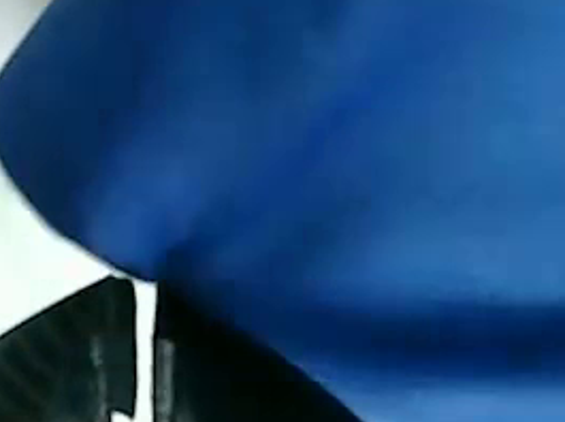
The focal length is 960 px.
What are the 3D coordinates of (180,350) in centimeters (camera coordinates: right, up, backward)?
(-1.3, -1.8, -12.0)

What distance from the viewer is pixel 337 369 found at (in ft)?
0.485

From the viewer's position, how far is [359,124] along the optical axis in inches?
5.13

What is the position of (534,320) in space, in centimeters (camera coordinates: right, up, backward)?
(3.7, -1.6, -14.6)

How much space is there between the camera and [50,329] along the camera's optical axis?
119 mm

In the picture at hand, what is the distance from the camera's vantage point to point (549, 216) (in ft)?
0.454

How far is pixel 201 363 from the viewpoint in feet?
0.385

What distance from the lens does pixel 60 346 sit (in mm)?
116

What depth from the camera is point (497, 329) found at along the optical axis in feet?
0.484

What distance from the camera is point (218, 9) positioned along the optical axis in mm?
120

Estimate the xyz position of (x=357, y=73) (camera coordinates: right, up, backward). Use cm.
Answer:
(1.0, 1.8, -12.6)

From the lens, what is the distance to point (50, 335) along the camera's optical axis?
118 millimetres
